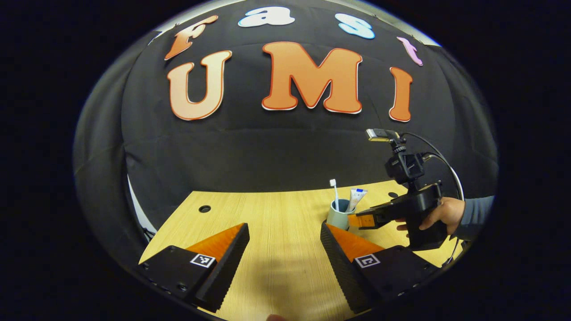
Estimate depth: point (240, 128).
491 mm.

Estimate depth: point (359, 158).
591 mm.

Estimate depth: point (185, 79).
359 mm.

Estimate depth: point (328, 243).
112 mm.

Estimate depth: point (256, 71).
385 mm.

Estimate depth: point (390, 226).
368 mm.

